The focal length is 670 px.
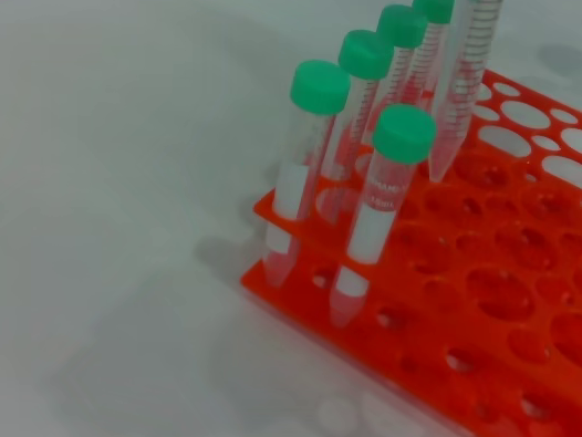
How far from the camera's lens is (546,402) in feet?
0.94

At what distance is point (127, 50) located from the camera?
44.6 cm

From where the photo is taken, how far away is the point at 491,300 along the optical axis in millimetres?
274

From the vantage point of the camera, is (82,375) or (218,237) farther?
(218,237)

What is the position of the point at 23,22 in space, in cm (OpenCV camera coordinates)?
(-17.3, -12.7, 44.6)

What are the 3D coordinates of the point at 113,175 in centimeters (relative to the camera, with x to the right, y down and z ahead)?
(-9.3, -2.3, 35.6)

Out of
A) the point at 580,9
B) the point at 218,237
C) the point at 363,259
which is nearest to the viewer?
the point at 363,259

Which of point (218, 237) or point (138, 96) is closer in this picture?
point (218, 237)

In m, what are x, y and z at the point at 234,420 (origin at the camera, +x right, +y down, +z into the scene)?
(-0.022, 0.080, 0.267)

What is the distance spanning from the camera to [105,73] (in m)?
0.42

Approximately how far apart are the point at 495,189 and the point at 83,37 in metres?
0.28

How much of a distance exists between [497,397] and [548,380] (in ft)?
0.16

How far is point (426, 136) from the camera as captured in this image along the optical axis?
0.22 metres

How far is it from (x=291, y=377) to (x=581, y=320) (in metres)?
0.12

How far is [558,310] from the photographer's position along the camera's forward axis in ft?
0.87

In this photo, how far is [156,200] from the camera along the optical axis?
0.35m

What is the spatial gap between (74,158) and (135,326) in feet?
0.38

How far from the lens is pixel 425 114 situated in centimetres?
23.2

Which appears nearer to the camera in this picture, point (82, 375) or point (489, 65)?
point (82, 375)

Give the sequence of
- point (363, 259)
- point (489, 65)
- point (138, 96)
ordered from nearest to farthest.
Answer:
point (363, 259) → point (138, 96) → point (489, 65)

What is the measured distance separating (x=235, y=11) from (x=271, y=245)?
28.3cm

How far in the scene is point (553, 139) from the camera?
14.23 inches

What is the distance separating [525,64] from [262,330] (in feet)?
1.19
